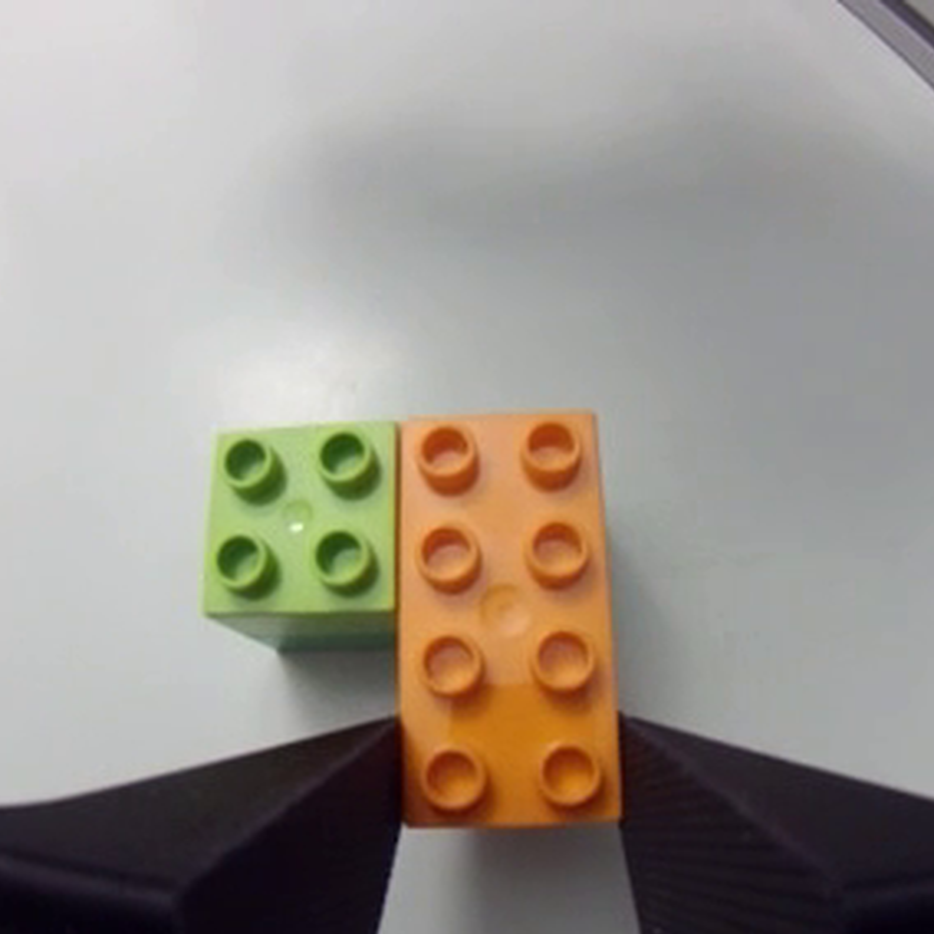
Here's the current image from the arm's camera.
**Question:** Splitting the picture with one vertical line so the green brick seen at (300, 557) and the orange brick seen at (508, 580) land on different sides, which side gets the green brick seen at (300, 557): left or right?
**Answer:** Left.

**Question:** If we want the green brick seen at (300, 557) and the orange brick seen at (508, 580) less likely to touch, which way should the green brick seen at (300, 557) be nudged sideways in the picture, left or right?
**Answer:** Left.

